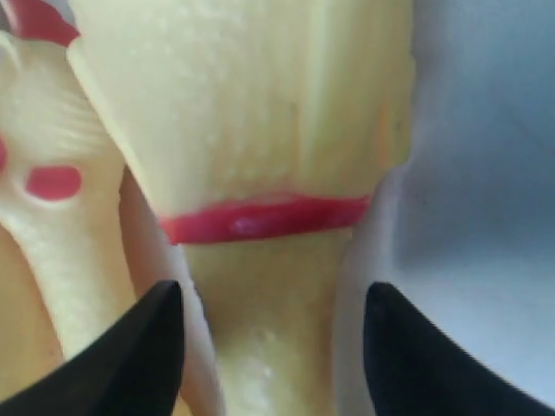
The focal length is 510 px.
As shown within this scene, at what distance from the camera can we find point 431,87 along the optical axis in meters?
0.138

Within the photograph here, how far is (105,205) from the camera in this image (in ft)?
0.546

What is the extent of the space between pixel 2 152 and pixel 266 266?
0.097 m

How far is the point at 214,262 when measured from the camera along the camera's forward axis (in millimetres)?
108

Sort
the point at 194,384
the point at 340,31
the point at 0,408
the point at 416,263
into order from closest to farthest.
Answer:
the point at 0,408 < the point at 340,31 < the point at 416,263 < the point at 194,384

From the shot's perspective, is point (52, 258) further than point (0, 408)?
Yes

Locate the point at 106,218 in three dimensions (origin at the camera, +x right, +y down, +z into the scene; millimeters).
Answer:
(-56, 3, 167)

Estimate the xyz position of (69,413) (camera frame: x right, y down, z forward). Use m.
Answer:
(-0.027, 0.027, 0.068)

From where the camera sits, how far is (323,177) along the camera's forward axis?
0.104 metres

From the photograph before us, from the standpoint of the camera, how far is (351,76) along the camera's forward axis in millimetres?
99

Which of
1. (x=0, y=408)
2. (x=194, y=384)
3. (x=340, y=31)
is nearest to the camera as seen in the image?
(x=0, y=408)

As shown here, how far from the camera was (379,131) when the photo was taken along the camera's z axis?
0.355 feet

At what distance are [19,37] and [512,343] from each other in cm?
16.8

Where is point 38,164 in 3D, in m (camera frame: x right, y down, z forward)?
(-0.073, -0.014, 0.156)

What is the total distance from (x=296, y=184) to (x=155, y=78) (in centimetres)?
3.5

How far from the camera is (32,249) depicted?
0.158 m

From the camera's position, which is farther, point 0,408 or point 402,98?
point 402,98

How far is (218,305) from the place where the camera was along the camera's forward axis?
0.112 m

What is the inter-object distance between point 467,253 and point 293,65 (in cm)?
7.4

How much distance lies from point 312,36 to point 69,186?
0.099m

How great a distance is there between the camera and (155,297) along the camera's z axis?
0.346ft

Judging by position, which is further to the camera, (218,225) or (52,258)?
(52,258)

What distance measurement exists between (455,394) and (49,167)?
13.1cm
